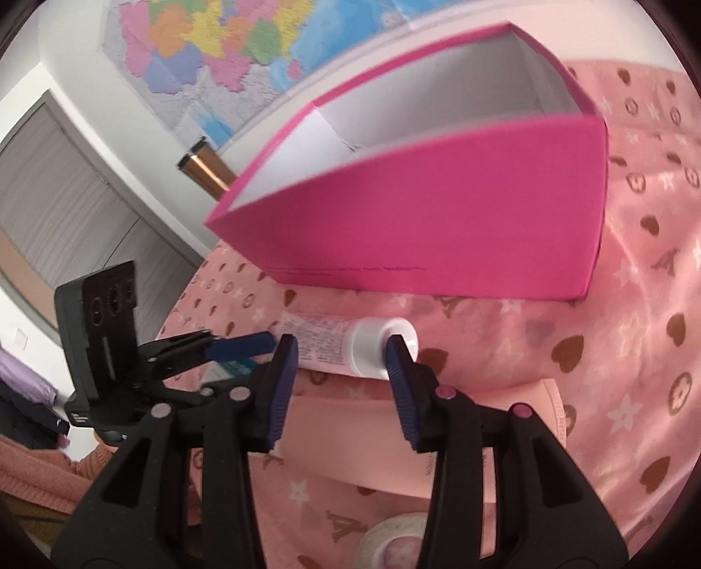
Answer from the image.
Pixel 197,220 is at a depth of 114 cm.
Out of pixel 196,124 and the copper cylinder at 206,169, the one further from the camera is pixel 196,124.
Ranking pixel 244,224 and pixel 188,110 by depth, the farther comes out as pixel 188,110.
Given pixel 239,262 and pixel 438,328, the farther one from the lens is pixel 239,262.
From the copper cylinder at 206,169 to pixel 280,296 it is 37 cm.
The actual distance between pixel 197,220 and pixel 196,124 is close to 68 cm.
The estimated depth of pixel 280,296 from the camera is 27 cm.
